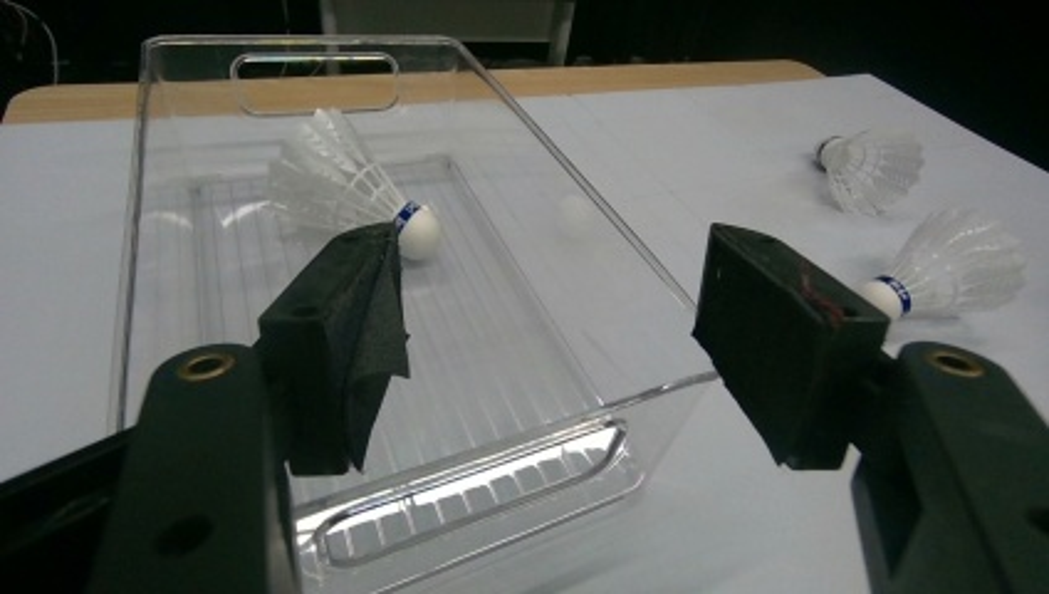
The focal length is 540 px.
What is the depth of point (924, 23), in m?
0.746
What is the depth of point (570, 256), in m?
0.239
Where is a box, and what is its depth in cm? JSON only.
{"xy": [607, 350], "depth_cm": 22.5}
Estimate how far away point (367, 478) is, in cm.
19.5
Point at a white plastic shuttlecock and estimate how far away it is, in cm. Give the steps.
Pixel: (956, 271)
Edges: (916, 316), (1001, 223)
Size in pixels = √((1001 - 916)² + (316 - 223)²) = 126 px
True size ≈ 6.5 cm
Depth = focal length · true size / size in pixels = 540 · 6.5 / 126 = 27.9 cm
